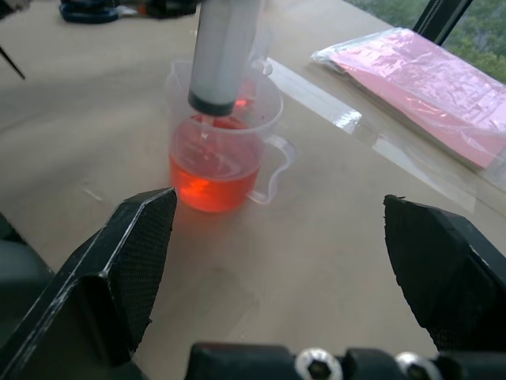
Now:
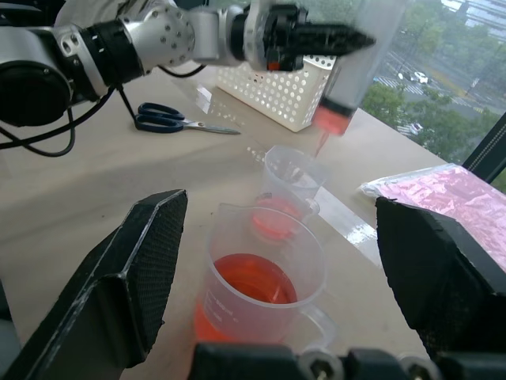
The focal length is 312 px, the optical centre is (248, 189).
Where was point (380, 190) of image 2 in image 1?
[331, 56]
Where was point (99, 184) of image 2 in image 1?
[38, 79]
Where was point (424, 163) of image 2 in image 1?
[371, 29]
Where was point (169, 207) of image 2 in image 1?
on the gripper
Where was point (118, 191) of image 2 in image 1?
[62, 85]
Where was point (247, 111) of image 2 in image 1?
out of view
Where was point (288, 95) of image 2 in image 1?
out of view
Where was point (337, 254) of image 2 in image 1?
[294, 117]
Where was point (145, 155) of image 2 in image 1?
[82, 48]
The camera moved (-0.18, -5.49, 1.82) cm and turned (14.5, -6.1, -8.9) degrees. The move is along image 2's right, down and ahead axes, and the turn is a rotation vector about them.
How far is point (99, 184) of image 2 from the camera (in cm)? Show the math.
In image 1: (38, 79)
Lens distortion: small
With the camera's turn undone = (38, 79) rotated by (-14.5, 6.1, 8.9) degrees = (105, 141)
Parallax in y = 141 - 184 = -43 px
Pixels from centre = 141 - 189 = -48 px
Depth = (focal length * move down - pixels from centre * move ahead) / parallax = (312 * (-5.49) - (-48) * 1.82) / (-43) = (-1712.88 - (-87.36)) / (-43) = -1625.52 / (-43) = 37.8 cm
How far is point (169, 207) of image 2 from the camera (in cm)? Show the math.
In image 1: it moves with the camera, so can't triangulate
Estimated depth ~ 8.7 cm
